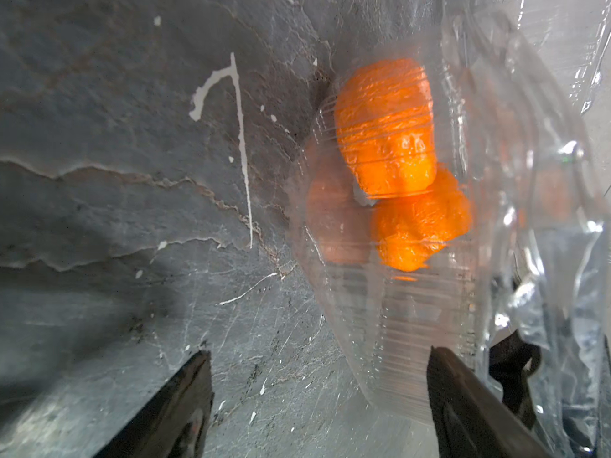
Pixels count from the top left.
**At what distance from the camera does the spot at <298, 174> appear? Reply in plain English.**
Relative to the camera, the spot at <298, 174> sits at a depth of 0.143 m.

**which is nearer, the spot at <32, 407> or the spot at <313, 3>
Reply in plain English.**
Of the spot at <32, 407> and the spot at <313, 3>, the one in front from the camera's view is the spot at <32, 407>.

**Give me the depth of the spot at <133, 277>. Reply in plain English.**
Along the camera's viewing axis, the spot at <133, 277> is 0.095 m out.

